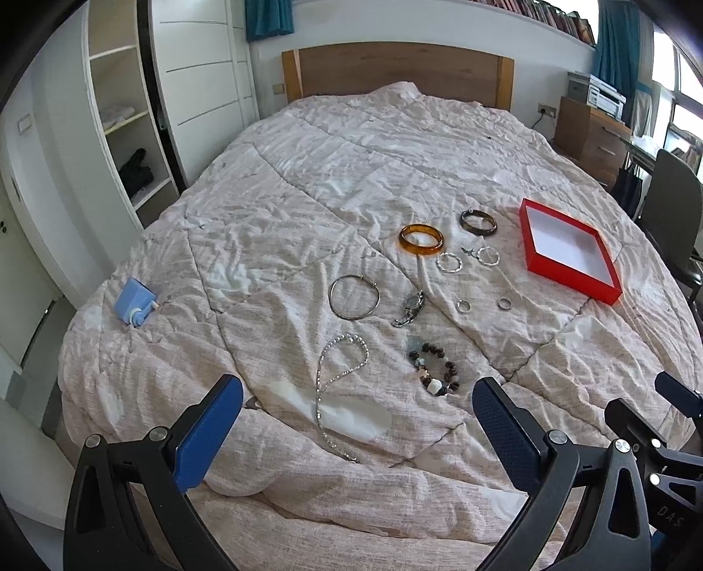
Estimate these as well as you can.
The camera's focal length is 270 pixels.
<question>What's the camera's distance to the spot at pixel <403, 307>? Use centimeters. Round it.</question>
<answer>36 cm</answer>
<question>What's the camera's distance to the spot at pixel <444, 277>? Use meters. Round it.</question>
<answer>0.38 m</answer>
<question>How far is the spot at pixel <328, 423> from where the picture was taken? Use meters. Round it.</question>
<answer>0.25 m</answer>
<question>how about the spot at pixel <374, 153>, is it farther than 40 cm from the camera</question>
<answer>yes</answer>
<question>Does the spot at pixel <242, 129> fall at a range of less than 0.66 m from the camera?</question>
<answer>no</answer>
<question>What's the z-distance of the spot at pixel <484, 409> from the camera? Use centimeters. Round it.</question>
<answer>9 cm</answer>
